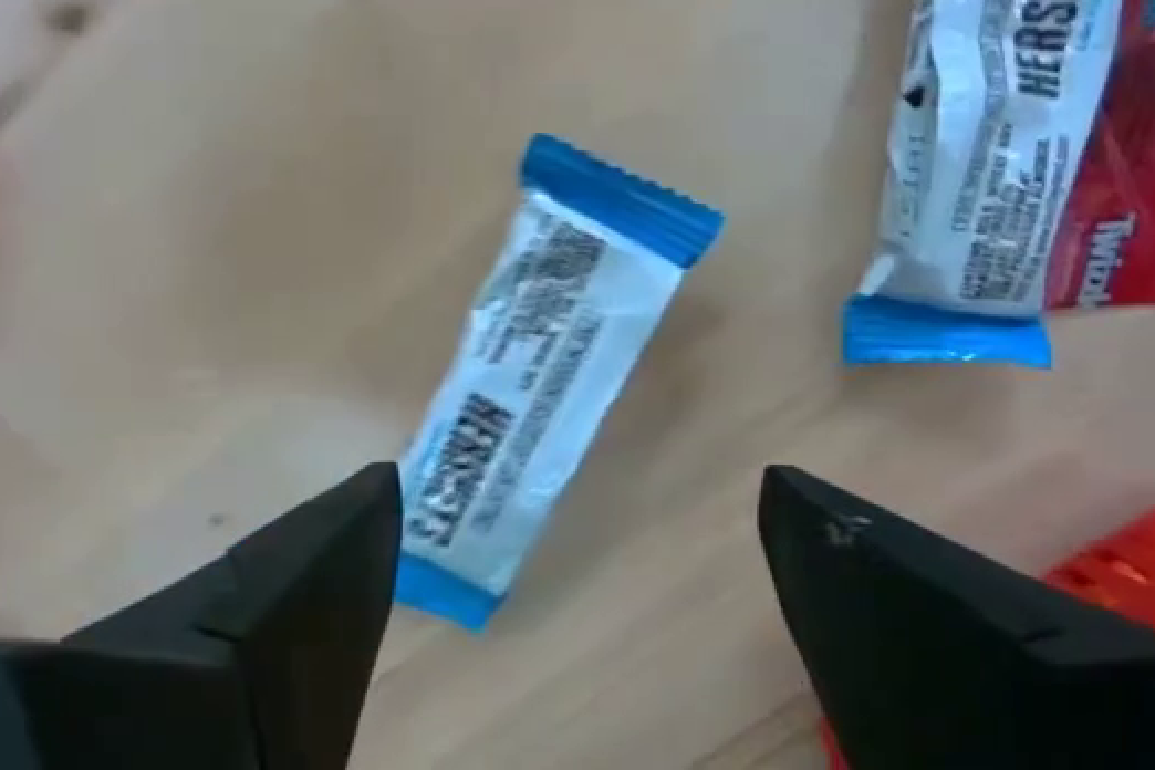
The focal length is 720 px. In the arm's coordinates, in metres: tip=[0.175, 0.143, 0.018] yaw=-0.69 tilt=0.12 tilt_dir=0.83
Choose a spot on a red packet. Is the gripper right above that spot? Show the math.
Red packet: pixel (1133, 173)
Where the gripper would land: (584, 474)
Offset right in the image ≈ 0.098 m
Offset up in the image ≈ 0.050 m
Image right, in the arm's axes = (cos(yaw), sin(yaw)) = (cos(-0.69), sin(-0.69)) = (0.771, -0.637)
Image up, in the arm's axes = (-sin(yaw), cos(yaw)) = (0.637, 0.771)
Move = offset right * image right + offset up * image up = 0.098 * (0.771, -0.637) + 0.050 * (0.637, 0.771) = (0.107, -0.024) m
Target = tip + move = (0.175, 0.143) + (0.107, -0.024) = (0.282, 0.119) m
Distance to move = sqrt(0.107^2 + (-0.024)^2) = 0.110 m
Lined up (within 0.02 m)? 0.110 >= 0.02, so no
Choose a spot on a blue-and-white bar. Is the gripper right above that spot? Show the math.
Blue-and-white bar: pixel (532, 377)
Where the gripper would land: (584, 474)
Offset right in the image ≈ -0.009 m
Offset up in the image ≈ 0.017 m
Image right, in the arm's axes = (cos(yaw), sin(yaw)) = (cos(-0.69), sin(-0.69)) = (0.771, -0.637)
Image up, in the arm's axes = (-sin(yaw), cos(yaw)) = (0.637, 0.771)
Move = offset right * image right + offset up * image up = -0.009 * (0.771, -0.637) + 0.017 * (0.637, 0.771) = (0.004, 0.019) m
Target = tip + move = (0.175, 0.143) + (0.004, 0.019) = (0.179, 0.162) m
Distance to move = sqrt(0.004^2 + 0.019^2) = 0.019 m
Lined up (within 0.02 m)? 0.019 < 0.02, so yes
